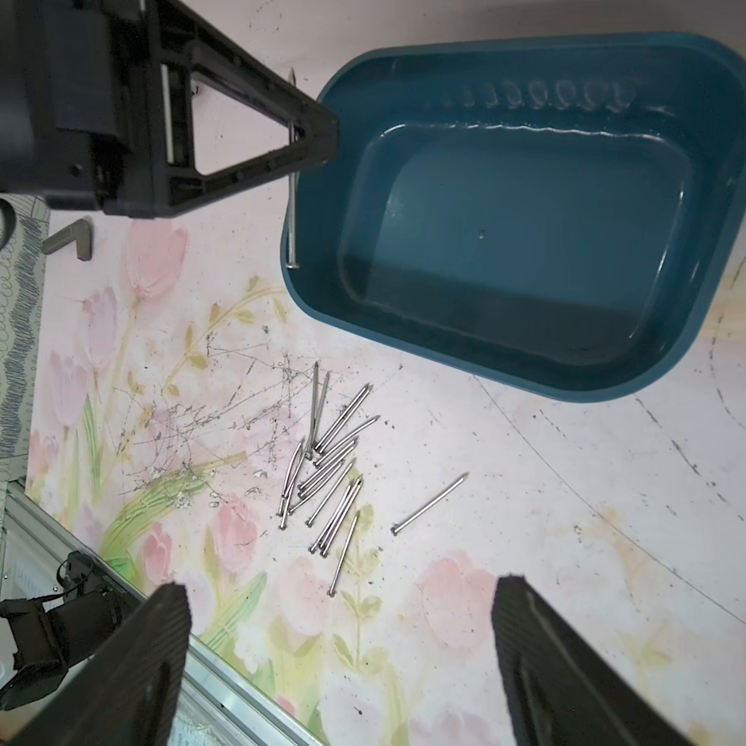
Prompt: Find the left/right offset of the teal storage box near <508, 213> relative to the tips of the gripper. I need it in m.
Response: Right by 0.114 m.

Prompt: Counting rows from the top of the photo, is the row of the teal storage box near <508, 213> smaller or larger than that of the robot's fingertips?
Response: Smaller.

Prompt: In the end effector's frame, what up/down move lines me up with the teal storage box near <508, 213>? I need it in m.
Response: Up by 0.047 m.

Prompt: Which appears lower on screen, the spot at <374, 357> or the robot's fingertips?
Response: The robot's fingertips.

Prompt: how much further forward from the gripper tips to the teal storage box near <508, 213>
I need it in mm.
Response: 234 mm.

